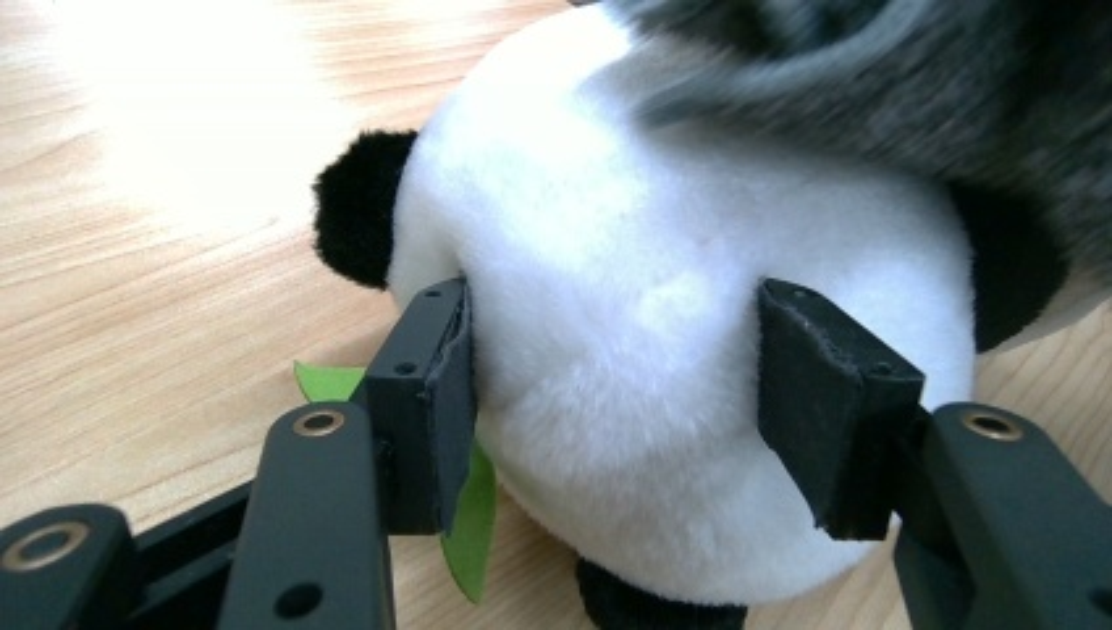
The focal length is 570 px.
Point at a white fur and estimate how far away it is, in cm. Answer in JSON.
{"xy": [615, 227], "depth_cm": 10.7}
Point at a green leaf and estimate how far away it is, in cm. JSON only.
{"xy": [465, 544], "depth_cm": 14.1}
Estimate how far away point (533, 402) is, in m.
0.10
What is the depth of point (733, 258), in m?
0.11
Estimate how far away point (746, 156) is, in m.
0.11
